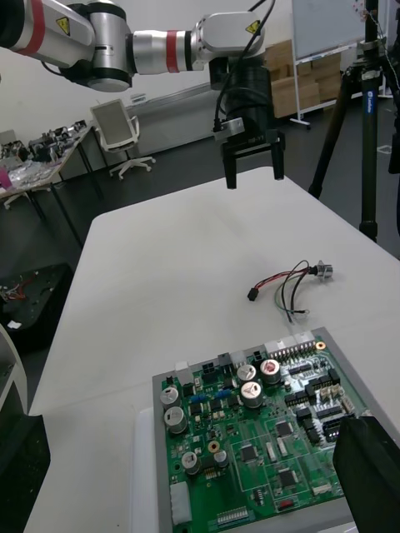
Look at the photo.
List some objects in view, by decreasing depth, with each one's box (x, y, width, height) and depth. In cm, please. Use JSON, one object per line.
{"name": "cardboard box", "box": [299, 82, 22, 28], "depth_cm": 448.5}
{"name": "cardboard box", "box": [318, 73, 24, 29], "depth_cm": 448.5}
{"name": "cardboard box", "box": [272, 77, 25, 41], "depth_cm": 444.2}
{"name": "cardboard box", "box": [298, 73, 18, 14], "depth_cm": 438.8}
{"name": "cardboard box", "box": [312, 67, 29, 15], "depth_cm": 438.1}
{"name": "cardboard box", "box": [263, 40, 29, 32], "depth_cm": 433.4}
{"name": "cardboard box", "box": [312, 53, 29, 17], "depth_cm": 432.7}
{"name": "cardboard box", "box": [297, 62, 15, 15], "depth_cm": 432.0}
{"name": "office chair", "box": [91, 99, 64, 81], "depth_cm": 406.0}
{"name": "whiteboard", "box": [292, 0, 96, 59], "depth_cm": 395.7}
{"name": "desk", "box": [0, 126, 108, 122], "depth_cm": 237.3}
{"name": "black tripod", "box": [308, 0, 92, 242], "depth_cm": 91.7}
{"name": "desk", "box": [26, 168, 374, 365], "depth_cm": 76.8}
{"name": "connector with colored wires", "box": [248, 260, 85, 63], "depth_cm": 63.0}
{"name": "green circuit board", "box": [162, 337, 205, 196], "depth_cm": 25.7}

